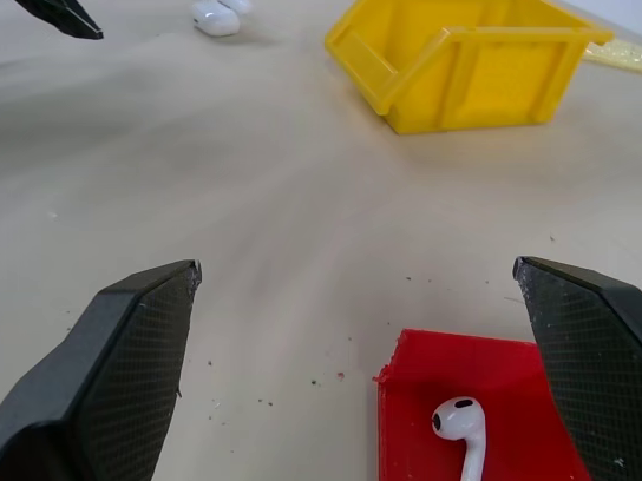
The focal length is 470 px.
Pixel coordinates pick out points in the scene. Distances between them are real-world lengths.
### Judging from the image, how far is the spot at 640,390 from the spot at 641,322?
1.0 cm.

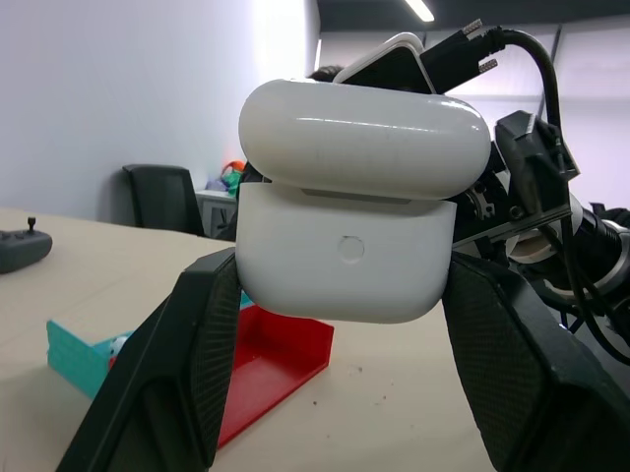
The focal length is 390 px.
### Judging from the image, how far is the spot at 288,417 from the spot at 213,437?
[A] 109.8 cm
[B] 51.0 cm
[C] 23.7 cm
C

